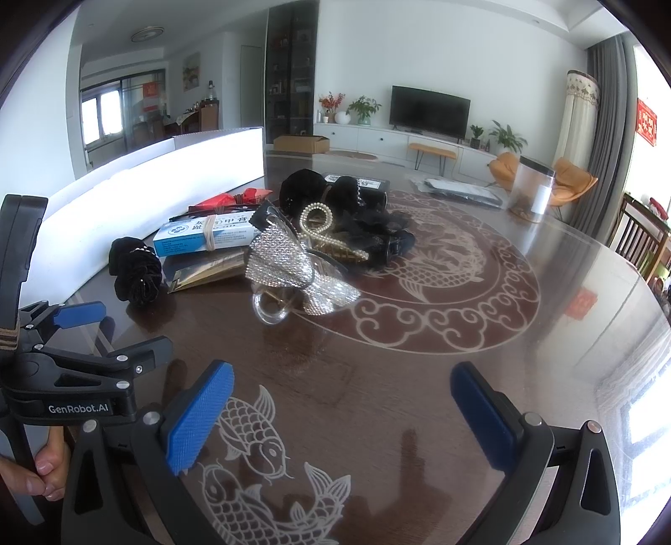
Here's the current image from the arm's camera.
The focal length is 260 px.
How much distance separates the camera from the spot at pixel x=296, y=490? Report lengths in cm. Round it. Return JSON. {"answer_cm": 10}
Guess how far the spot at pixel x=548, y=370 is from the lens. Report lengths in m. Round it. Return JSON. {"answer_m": 0.15}
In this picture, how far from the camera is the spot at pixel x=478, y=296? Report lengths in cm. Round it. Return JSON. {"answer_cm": 22}
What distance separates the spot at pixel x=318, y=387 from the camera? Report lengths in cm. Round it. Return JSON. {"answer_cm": 15}
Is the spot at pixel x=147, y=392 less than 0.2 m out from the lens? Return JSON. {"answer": true}
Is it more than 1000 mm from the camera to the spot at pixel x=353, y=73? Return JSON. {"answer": true}
